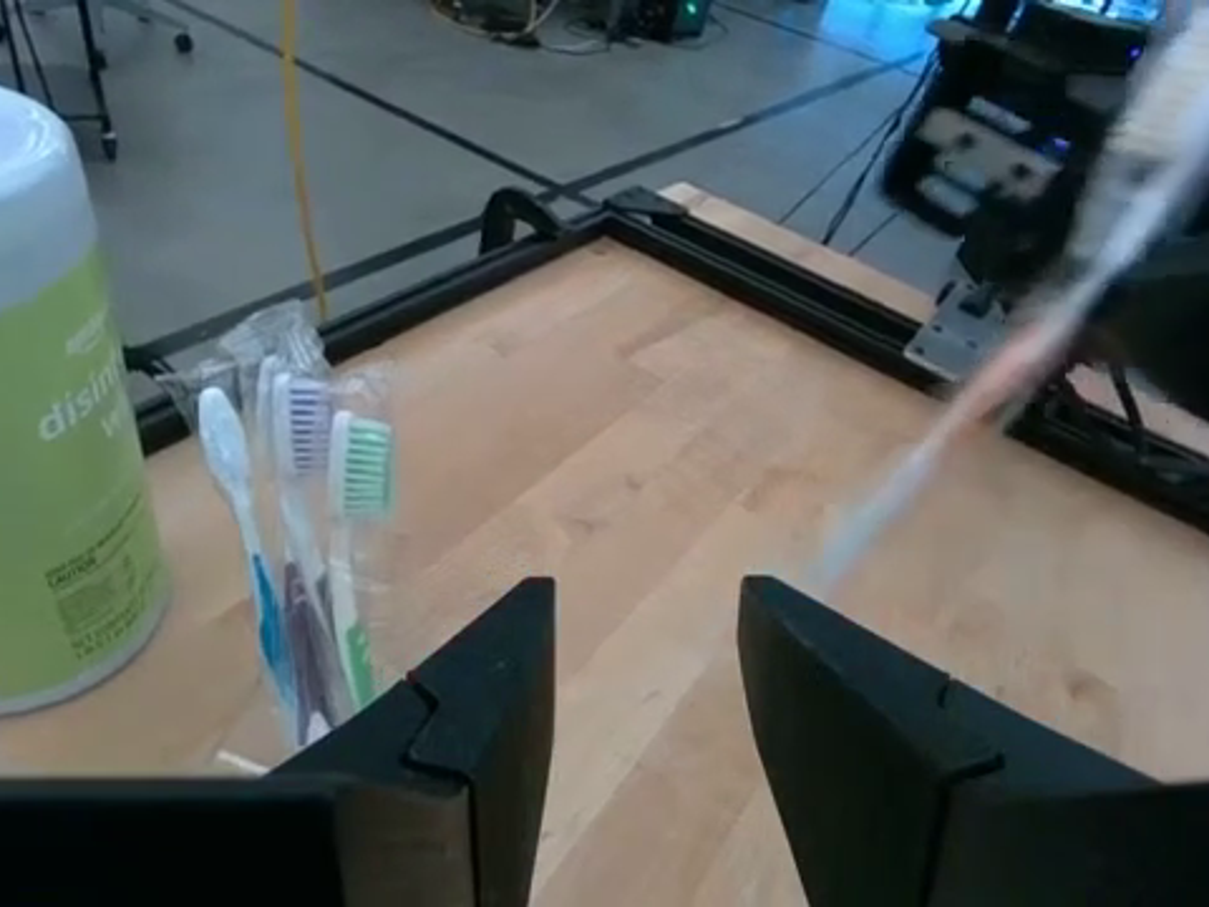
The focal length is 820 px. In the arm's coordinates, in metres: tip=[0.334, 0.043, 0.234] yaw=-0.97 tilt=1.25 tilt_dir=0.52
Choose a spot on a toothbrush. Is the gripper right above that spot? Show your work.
Toothbrush: pixel (363, 437)
Where the gripper would land: below the image
Error right in the image ≈ -0.052 m
Error up in the image ≈ 0.095 m
Image right, in the arm's axes = (cos(yaw), sin(yaw)) = (cos(-0.97), sin(-0.97)) = (0.565, -0.825)
Image up, in the arm's axes = (-sin(yaw), cos(yaw)) = (0.825, 0.565)
Move = error right × image right + error up × image up = -0.052 × (0.565, -0.825) + 0.095 × (0.825, 0.565) = (0.049, 0.097) m
Target = tip + move = (0.334, 0.043) + (0.049, 0.097) = (0.383, 0.140) m
Length of the move = √(0.049² + 0.097²) = 0.109 m
Lined up (within 0.02 m)? 0.109 ≥ 0.02, so no
